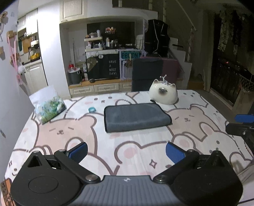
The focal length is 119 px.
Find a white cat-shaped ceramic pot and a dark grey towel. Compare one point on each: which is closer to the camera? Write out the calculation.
White cat-shaped ceramic pot: pixel (163, 94), depth ≈ 63.9 cm
Dark grey towel: pixel (136, 116), depth ≈ 56.2 cm
Compare the depths: 56.2 < 63.9
Answer: dark grey towel
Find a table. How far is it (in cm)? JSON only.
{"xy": [63, 131], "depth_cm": 48.8}
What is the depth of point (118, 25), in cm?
187.1
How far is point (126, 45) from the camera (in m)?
2.121
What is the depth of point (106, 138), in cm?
47.0
